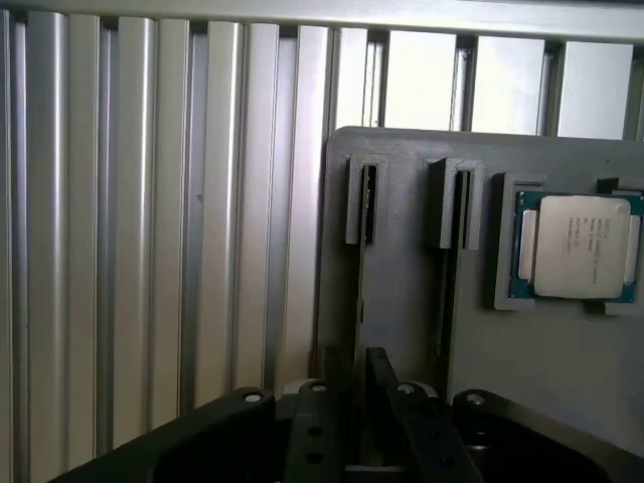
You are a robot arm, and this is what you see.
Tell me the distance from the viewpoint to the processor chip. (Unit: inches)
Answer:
6.3in from the camera.
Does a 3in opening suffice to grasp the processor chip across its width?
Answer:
Yes
